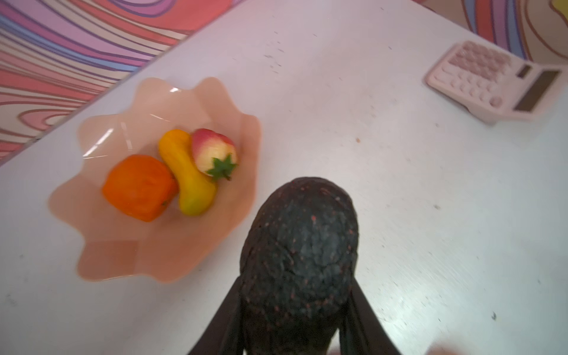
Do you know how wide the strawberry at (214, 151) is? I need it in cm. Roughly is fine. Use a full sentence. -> The strawberry at (214, 151) has a width of 5 cm.
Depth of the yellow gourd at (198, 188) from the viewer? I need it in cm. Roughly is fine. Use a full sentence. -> From the lens, the yellow gourd at (198, 188) is about 25 cm away.
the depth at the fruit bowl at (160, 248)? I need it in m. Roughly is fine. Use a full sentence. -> The camera is separated from the fruit bowl at (160, 248) by 0.24 m.
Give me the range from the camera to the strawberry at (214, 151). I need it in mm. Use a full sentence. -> The estimated depth of the strawberry at (214, 151) from the camera is 237 mm.
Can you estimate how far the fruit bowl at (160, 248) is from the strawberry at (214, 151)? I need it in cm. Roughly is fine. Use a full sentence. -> Taking depth into account, the strawberry at (214, 151) and the fruit bowl at (160, 248) are 13 cm apart.
